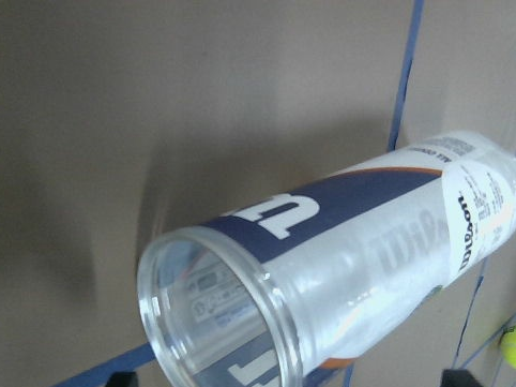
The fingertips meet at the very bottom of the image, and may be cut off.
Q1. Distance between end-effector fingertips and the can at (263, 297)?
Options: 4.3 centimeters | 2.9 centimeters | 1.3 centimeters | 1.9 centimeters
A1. 2.9 centimeters

